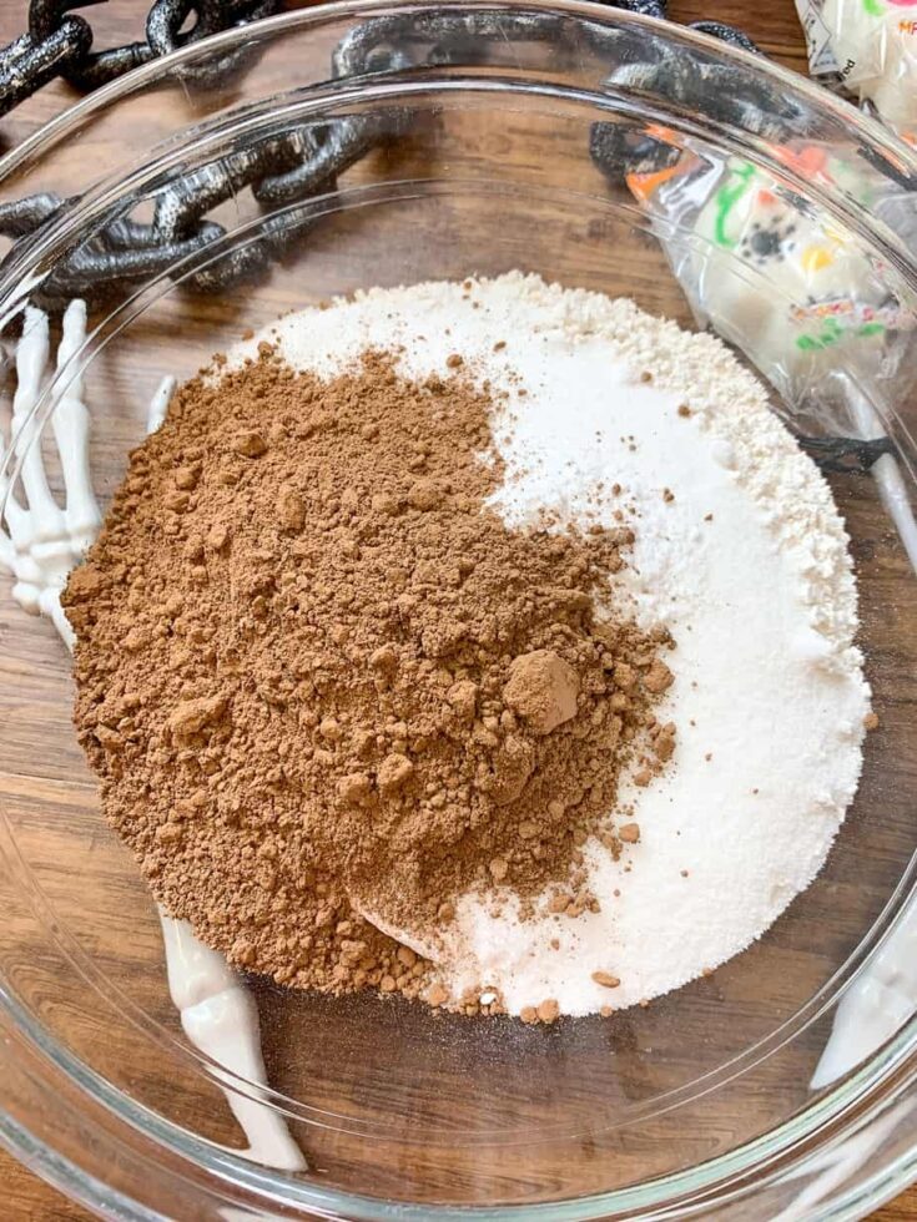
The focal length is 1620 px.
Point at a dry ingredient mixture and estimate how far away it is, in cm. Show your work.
Location: (477, 654)
Edge pixels: (65, 597), (863, 697)
Span in the image = sqrt((863 - 65)^2 + (697 - 597)^2) = 804 px
Physical span: about 16.0 cm
Distance from the camera = focal length * physical span / span in the image = 1620 * 16.0 / 804 = 32.2 cm
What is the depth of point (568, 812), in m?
0.32
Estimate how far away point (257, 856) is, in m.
0.31
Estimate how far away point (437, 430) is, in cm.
33.3
